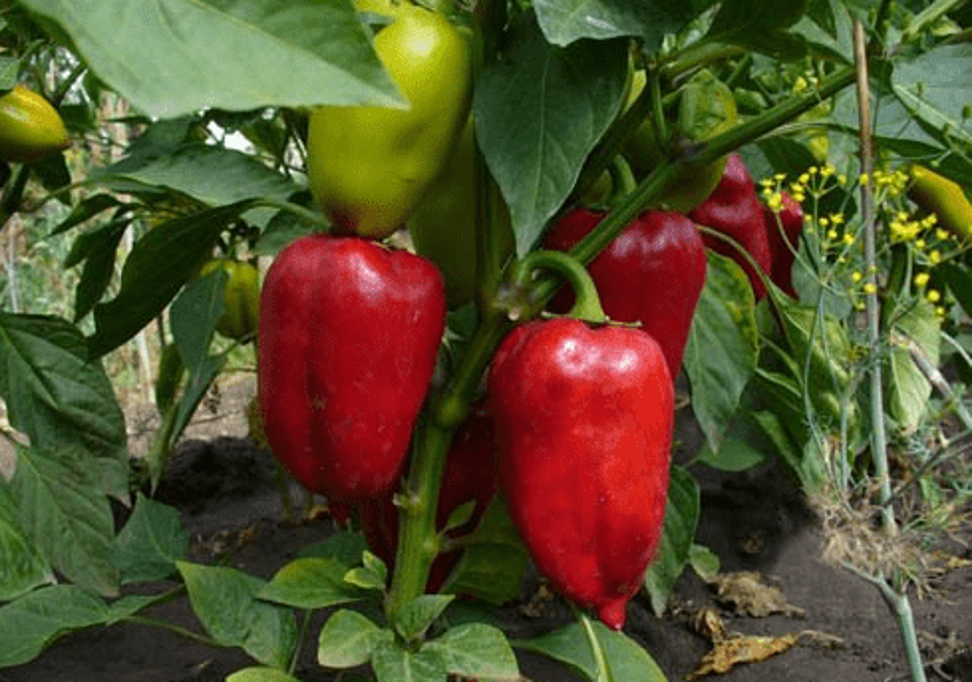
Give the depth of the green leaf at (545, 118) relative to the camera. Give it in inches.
About 26.4 in.
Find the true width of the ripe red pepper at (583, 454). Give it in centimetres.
About 6.2 cm.
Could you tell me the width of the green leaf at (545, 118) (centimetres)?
About 4.6 cm.
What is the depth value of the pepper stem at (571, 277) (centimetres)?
About 71.7 cm.
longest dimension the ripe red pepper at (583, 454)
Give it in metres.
About 0.112 m.
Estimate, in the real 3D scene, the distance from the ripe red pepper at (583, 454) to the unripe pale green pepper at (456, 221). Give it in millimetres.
About 119 mm.
